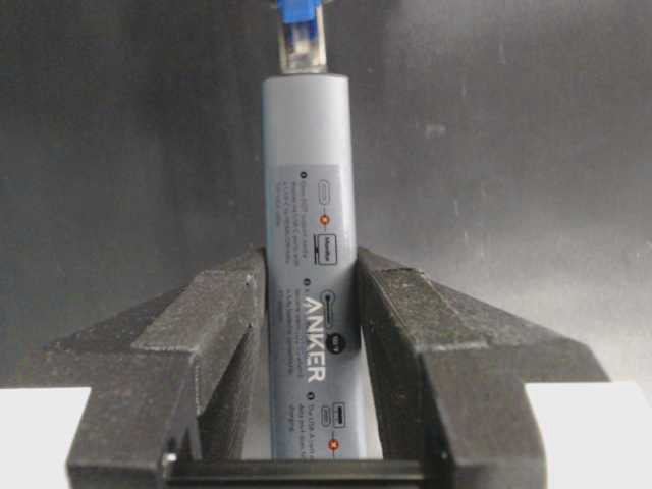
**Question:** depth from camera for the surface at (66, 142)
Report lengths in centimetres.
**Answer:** 23.4

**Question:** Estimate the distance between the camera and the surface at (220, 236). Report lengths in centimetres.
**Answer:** 23.7

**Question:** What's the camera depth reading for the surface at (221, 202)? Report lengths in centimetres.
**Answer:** 23.5

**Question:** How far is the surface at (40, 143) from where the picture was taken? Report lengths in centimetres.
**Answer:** 23.4

